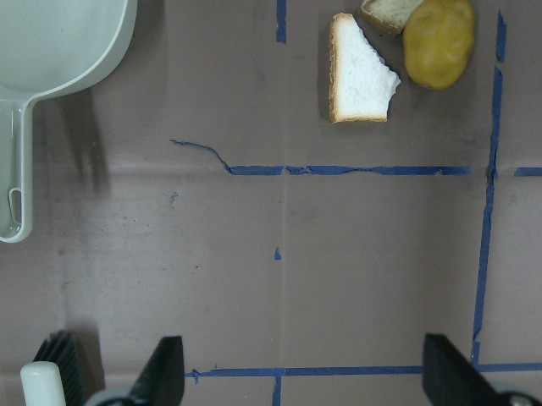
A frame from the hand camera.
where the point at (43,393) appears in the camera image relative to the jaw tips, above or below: Below.
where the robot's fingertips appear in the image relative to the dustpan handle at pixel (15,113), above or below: Below.
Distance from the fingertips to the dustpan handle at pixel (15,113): 34.0 centimetres.
